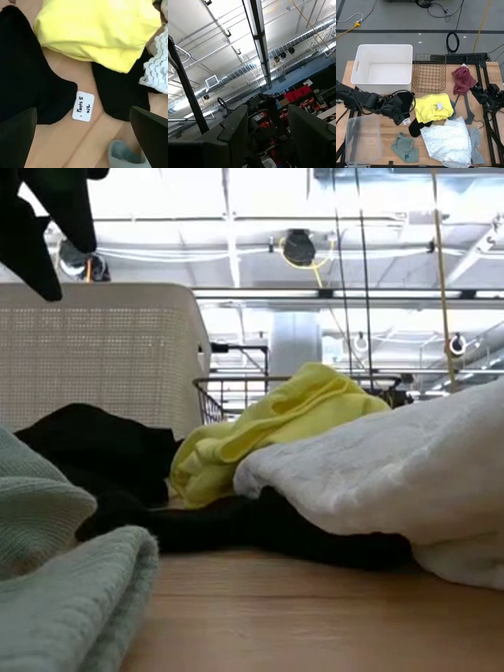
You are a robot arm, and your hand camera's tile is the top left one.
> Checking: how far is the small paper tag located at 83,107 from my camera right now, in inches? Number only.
10.9
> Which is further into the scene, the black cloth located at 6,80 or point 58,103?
point 58,103
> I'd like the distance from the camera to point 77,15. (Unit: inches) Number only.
8.8
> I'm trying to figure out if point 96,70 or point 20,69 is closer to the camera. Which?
point 20,69
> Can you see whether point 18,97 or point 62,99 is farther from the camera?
point 62,99
